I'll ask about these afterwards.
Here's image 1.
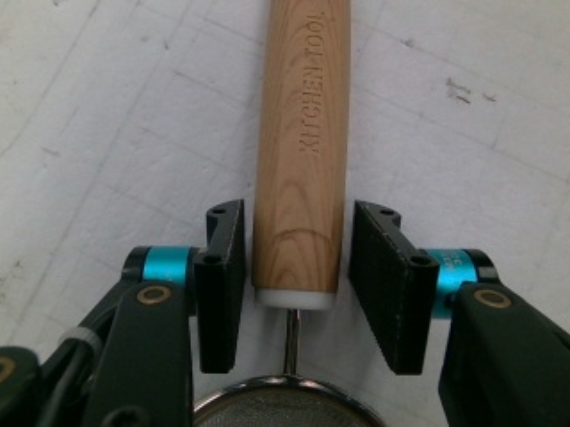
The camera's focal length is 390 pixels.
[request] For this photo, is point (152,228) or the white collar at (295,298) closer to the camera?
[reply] the white collar at (295,298)
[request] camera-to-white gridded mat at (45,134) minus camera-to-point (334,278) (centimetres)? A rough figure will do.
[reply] ~2 centimeters
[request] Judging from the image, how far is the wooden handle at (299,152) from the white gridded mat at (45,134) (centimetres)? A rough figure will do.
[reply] ~8 centimeters
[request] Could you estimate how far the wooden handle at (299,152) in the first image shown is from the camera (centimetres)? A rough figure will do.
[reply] ~8 centimeters
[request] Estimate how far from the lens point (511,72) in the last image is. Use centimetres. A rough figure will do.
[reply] ~12 centimeters
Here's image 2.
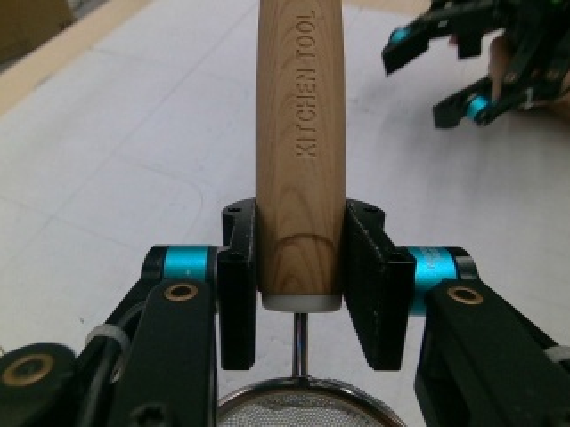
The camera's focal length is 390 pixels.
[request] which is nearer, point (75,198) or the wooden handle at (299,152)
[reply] the wooden handle at (299,152)
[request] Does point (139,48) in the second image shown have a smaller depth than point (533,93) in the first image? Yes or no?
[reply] no
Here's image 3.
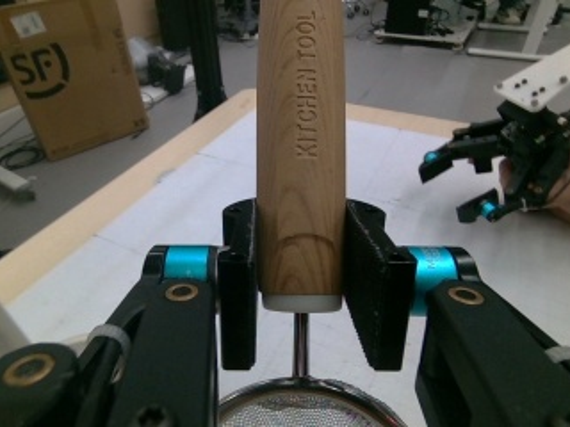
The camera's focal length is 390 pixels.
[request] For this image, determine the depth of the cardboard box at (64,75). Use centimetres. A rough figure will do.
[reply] ~165 centimeters
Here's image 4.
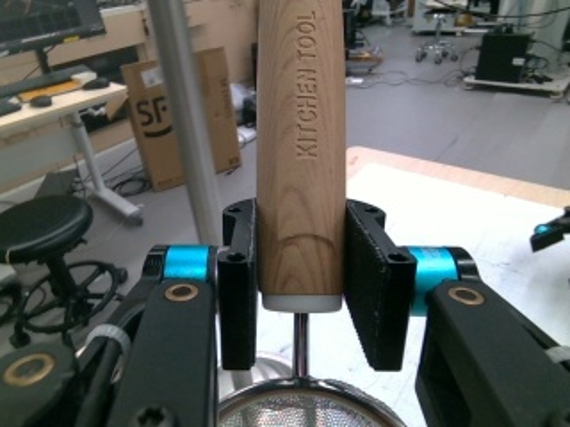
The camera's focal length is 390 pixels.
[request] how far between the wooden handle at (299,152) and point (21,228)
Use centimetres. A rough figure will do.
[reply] ~121 centimeters
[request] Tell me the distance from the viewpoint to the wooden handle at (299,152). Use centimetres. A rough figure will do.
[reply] ~10 centimeters
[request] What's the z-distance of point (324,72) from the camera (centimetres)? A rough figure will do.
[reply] ~11 centimeters
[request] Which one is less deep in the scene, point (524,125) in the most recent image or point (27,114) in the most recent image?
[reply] point (27,114) in the most recent image
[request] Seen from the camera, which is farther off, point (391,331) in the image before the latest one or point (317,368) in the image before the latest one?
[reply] point (317,368) in the image before the latest one
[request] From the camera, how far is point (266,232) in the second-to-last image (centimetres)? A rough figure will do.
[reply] ~11 centimeters
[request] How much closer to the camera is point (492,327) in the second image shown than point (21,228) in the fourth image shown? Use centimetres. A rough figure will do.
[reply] 98 centimeters
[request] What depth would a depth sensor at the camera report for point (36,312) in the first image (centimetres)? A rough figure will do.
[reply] ~10 centimeters
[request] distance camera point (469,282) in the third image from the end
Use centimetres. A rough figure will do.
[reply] ~8 centimeters
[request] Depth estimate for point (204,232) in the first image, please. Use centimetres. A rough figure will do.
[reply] ~11 centimeters
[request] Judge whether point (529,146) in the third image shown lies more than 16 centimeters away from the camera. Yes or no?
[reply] yes
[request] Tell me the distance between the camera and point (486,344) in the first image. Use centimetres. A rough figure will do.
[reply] ~6 centimeters
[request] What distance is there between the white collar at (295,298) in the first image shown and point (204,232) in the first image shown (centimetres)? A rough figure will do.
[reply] ~4 centimeters
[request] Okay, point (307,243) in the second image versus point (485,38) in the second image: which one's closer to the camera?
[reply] point (307,243) in the second image
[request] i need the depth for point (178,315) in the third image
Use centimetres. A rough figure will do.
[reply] ~6 centimeters
